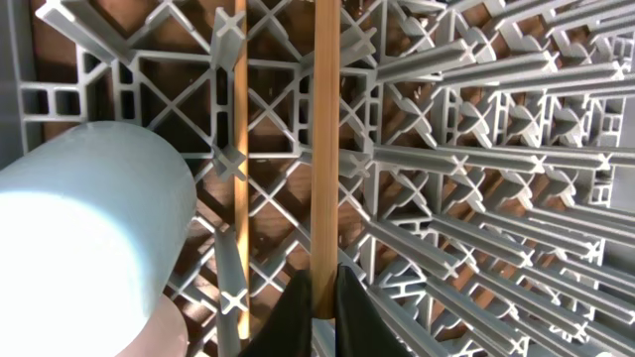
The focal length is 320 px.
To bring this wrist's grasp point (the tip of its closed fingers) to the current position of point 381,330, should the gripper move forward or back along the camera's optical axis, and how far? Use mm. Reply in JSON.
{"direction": "back", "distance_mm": 32}

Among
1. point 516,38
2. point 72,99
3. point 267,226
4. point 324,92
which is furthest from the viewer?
point 516,38

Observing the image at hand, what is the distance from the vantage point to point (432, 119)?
0.796 feet

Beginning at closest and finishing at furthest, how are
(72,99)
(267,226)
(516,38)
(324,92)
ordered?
1. (324,92)
2. (72,99)
3. (267,226)
4. (516,38)

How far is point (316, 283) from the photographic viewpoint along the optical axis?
0.281 ft

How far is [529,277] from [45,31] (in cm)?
38.6

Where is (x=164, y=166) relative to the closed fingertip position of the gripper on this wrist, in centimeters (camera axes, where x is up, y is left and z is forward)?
(4.0, 6.5, 4.3)

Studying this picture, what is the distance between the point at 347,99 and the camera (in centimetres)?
21.9

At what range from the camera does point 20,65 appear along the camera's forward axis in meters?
0.156

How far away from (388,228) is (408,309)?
0.262 feet

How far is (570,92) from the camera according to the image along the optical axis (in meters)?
0.255

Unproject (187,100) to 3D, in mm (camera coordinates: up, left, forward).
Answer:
(44, 73, 184)

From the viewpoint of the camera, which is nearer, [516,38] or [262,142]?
[262,142]

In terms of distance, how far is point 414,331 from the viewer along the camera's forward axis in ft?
0.621

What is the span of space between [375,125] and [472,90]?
96 millimetres

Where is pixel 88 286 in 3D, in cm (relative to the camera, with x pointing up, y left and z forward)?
(-3.1, 6.4, 9.0)

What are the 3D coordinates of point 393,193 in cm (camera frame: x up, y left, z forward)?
(-1.2, -5.8, 23.7)

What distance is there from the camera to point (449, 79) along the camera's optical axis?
22.8cm

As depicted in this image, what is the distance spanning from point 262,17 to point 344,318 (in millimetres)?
176

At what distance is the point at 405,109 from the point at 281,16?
0.104 metres

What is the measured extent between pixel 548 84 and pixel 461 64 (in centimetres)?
10.5

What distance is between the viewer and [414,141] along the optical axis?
0.240m

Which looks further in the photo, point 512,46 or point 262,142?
point 512,46

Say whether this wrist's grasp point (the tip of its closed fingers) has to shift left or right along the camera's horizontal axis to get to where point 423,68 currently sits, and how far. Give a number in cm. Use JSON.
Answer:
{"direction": "right", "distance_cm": 5.8}

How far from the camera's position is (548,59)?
0.162m

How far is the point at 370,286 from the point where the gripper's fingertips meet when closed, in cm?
15.4

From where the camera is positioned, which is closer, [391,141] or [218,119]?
[218,119]
